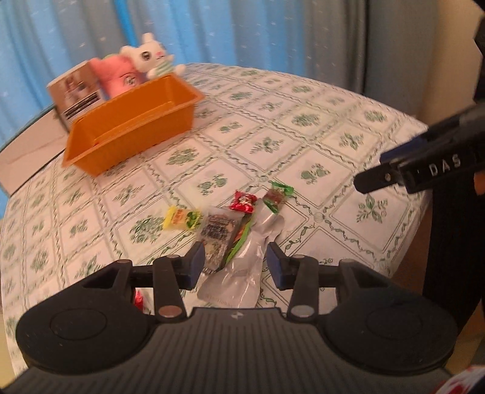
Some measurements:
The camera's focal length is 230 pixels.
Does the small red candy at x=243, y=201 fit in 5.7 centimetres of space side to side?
Yes
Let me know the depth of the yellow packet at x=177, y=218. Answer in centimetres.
Somewhere near 25.3 centimetres.
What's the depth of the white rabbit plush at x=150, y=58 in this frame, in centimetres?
51.9 centimetres from the camera.
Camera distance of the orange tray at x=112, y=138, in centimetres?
It's about 31.2 centimetres away.
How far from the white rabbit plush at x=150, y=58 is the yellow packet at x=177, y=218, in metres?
About 0.513 metres, straight-line.
